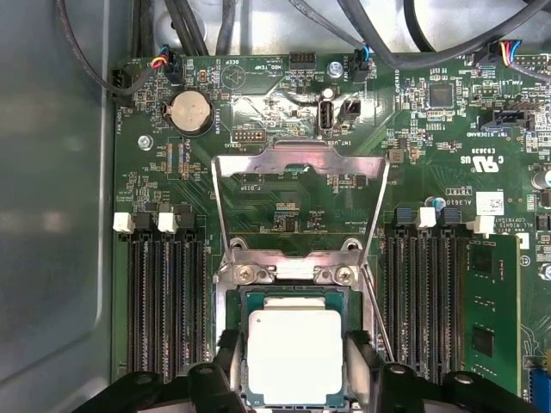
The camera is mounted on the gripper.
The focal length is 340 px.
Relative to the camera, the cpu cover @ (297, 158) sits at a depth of 0.169 metres.
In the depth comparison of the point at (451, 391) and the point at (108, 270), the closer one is the point at (451, 391).
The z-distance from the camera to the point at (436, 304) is 0.160 metres.
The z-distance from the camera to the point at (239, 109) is 0.170 metres.
